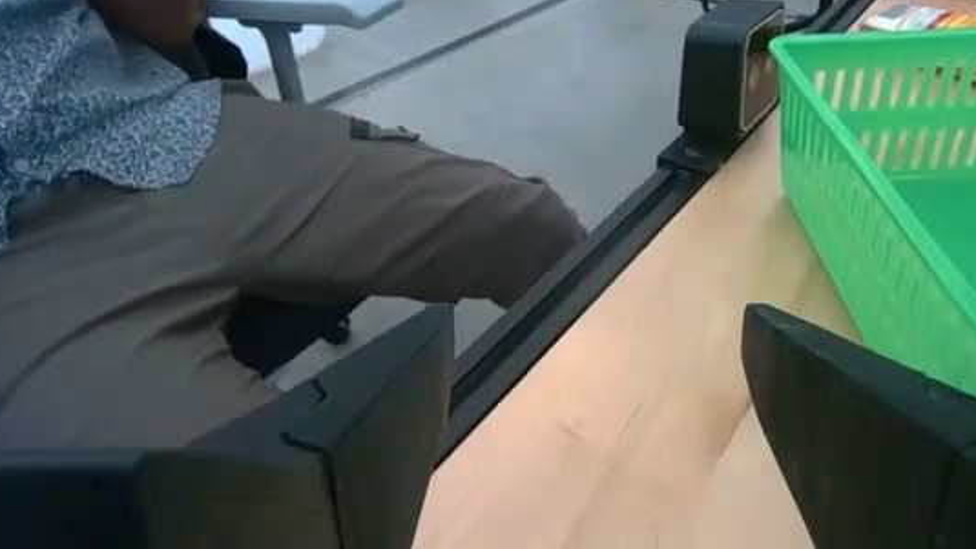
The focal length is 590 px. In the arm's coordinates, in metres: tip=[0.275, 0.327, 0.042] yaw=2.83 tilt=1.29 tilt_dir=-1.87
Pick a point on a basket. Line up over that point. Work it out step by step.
Basket: pixel (958, 203)
Going straight down, the gripper lands at: (607, 486)
Gap right in the image ≈ 0.141 m
Gap up in the image ≈ 0.105 m
Image right, in the arm's axes = (cos(yaw), sin(yaw)) = (cos(2.83), sin(2.83)) = (-0.952, 0.307)
Image up, in the arm's axes = (-sin(yaw), cos(yaw)) = (-0.307, -0.952)
Move = gap right * image right + gap up * image up = 0.141 * (-0.952, 0.307) + 0.105 * (-0.307, -0.952) = (-0.166, -0.057) m
Goal = tip + move = (0.275, 0.327) + (-0.166, -0.057) = (0.109, 0.270) m
Distance to move = sqrt((-0.166)^2 + (-0.057)^2) = 0.176 m
Lined up before moving (within 0.02 m)? 0.176 >= 0.02, so no
